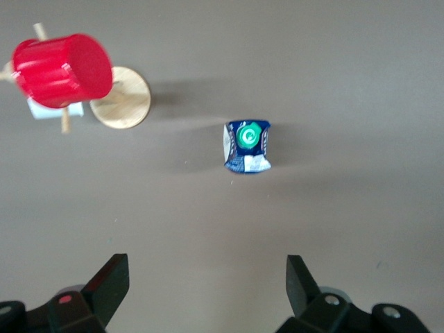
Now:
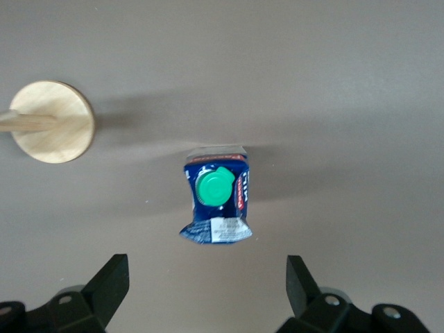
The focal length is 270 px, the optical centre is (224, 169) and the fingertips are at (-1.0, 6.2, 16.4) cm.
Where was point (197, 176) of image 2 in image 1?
[237, 128]
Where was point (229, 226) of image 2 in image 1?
[256, 161]
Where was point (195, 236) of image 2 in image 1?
[234, 166]
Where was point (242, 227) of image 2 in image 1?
[264, 161]
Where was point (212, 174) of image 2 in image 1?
[247, 127]
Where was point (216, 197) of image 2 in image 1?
[249, 141]
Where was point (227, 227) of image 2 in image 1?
[254, 162]
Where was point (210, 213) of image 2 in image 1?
[245, 152]
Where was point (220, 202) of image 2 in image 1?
[251, 146]
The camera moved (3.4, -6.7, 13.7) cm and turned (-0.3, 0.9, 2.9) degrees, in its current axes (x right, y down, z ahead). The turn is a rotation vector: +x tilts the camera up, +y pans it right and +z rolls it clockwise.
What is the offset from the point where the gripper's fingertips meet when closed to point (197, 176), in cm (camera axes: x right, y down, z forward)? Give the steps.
Same point in image 1: (237, 128)
Lens distortion: small
Corrected for the turn = (237, 128) rotated by (0.3, -0.9, -2.9) degrees = (231, 126)
Shift in y = 126 - 176 = -50 px
Pixels from centre = 126 - 169 = -43 px
Depth = (focal length × move down - pixels from centre × move ahead) / shift = (270 × (-6.7) - (-43) × 13.7) / (-50) = (-1809 - (-589.1)) / (-50) = -1219.9 / (-50) = 24.4 cm
Right of the camera = (x - centre x) × depth / focal length = (197 - 224) × 24.4 / 270 = -2.4 cm
Down from the camera = (y - centre y) × depth / focal length = (176 - 169) × 24.4 / 270 = 0.6 cm
Offset = (right, down, depth) - fingertips = (-2.4, 0.6, 24.4) - (-1.0, 6.2, 16.4) = (-1.4, -5.6, 8.0) cm
Between the fingers? no
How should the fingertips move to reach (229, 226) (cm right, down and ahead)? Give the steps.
Same point in image 1: (256, 161)
Lens distortion: small
Corrected for the turn = (256, 161) rotated by (0.3, -0.9, -2.9) degrees = (251, 158)
Shift in y = 158 - 226 = -68 px
Pixels from centre = 158 - 169 = -11 px
Depth = (focal length × move down - pixels from centre × move ahead) / shift = (270 × (-6.7) - (-11) × 13.7) / (-68) = (-1809 - (-150.7)) / (-68) = -1658.3 / (-68) = 24.4 cm
Right of the camera = (x - centre x) × depth / focal length = (229 - 224) × 24.4 / 270 = 0.5 cm
Down from the camera = (y - centre y) × depth / focal length = (226 - 169) × 24.4 / 270 = 5.2 cm
Offset = (right, down, depth) - fingertips = (0.5, 5.2, 24.4) - (-1.0, 6.2, 16.4) = (1.5, -1.0, 8.0) cm
Between the fingers? no
